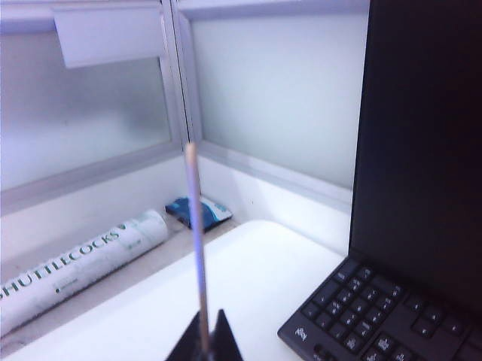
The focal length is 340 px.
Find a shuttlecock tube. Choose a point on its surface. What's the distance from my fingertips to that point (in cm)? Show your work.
Where the fingertips would meet: pixel (216, 318), depth ≈ 11.1 cm
Shuttlecock tube: pixel (83, 263), depth ≈ 54.0 cm
Ahead = object depth - fingertip depth = 54.0 - 11.1 = 42.9 cm
Right of the fingertips ≈ -24.5 cm
Down from the fingertips ≈ 8.6 cm
Distance = sqrt(ahead^2 + right^2 + down^2) = sqrt(42.9^2 + (-24.5)^2 + 8.6^2) = 50.1 cm
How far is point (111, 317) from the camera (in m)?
0.44
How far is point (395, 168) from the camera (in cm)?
31.7
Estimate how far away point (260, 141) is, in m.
0.60
